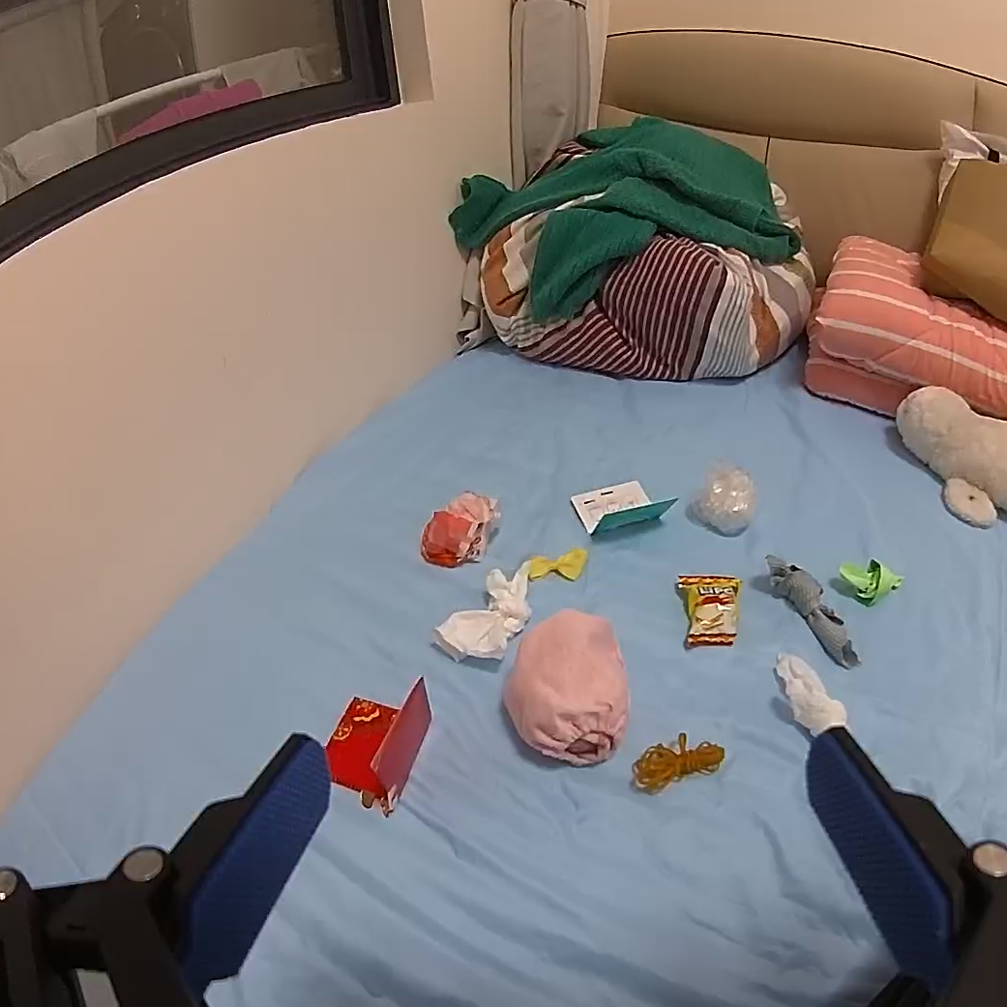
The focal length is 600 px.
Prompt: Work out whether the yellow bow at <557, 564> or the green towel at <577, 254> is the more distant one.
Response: green towel

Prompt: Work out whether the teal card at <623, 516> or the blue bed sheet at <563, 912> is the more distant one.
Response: teal card

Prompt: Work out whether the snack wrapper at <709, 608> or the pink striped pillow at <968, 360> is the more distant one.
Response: pink striped pillow

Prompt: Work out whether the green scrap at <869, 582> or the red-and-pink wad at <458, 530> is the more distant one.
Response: red-and-pink wad

